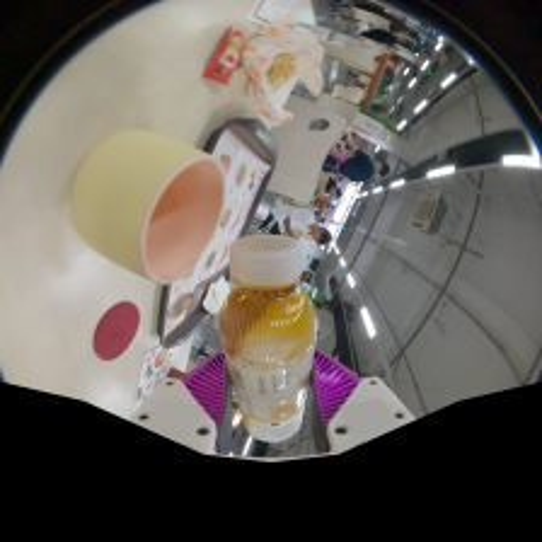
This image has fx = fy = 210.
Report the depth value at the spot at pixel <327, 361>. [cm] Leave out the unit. 12.2
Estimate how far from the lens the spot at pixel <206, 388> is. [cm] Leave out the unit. 9.5
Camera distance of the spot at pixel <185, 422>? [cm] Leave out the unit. 6.3
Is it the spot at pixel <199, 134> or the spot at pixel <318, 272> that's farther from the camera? spot at pixel <318, 272>
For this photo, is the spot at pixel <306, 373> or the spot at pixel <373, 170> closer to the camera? spot at pixel <306, 373>
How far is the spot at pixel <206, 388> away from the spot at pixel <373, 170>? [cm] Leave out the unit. 306.9
